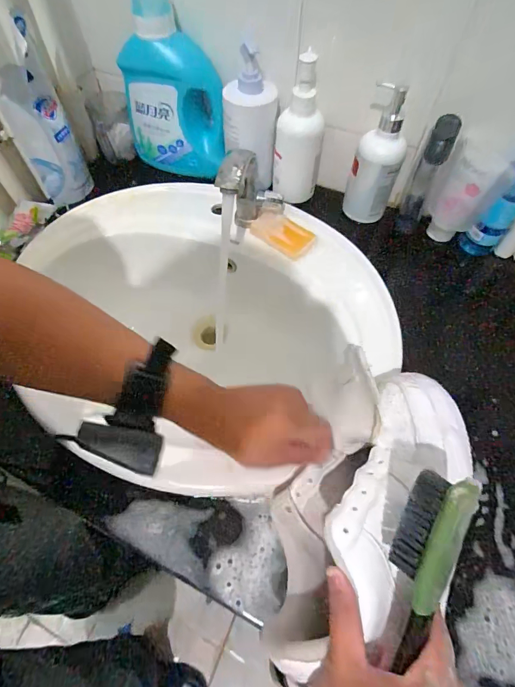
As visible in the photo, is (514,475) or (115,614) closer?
(514,475)

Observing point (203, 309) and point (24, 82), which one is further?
point (203, 309)

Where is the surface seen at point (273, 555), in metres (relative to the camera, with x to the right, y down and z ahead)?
(0.014, 0.195, 0.394)

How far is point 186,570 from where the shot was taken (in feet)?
1.271

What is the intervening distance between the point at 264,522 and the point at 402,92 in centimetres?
51.6

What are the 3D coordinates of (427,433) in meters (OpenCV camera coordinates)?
(0.151, 0.075, 0.356)

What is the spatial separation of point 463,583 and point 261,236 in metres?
0.455

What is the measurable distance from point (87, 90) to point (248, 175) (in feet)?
1.150

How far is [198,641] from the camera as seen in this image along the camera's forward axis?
38.47 inches

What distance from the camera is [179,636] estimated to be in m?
0.979

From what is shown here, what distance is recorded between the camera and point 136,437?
32.2 centimetres

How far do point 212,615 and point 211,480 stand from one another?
30.31 inches

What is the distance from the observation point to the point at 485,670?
36.3cm

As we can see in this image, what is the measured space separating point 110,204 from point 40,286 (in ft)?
1.146

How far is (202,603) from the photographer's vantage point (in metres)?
1.013

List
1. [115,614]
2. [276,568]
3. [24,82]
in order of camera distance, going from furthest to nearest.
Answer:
[115,614] → [24,82] → [276,568]

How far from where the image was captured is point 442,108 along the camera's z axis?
0.455 meters

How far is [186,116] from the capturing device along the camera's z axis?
543 mm

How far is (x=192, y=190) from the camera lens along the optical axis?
0.608 meters

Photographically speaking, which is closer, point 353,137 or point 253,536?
point 253,536

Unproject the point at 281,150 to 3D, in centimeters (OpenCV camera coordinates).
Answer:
(3.5, -30.0, 53.5)

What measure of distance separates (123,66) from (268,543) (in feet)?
2.119

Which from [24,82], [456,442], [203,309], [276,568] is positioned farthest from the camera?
[203,309]
